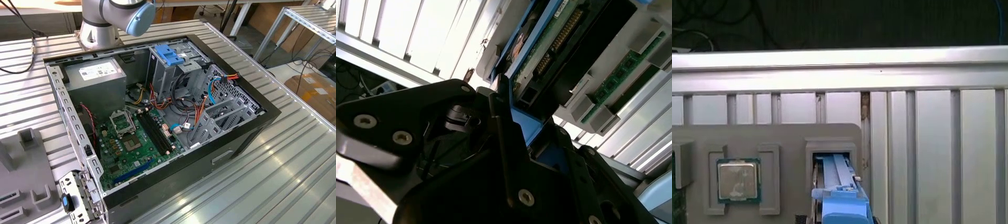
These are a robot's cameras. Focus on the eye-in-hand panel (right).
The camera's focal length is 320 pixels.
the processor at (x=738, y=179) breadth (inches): 1.4
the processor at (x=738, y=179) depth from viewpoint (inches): 10.4
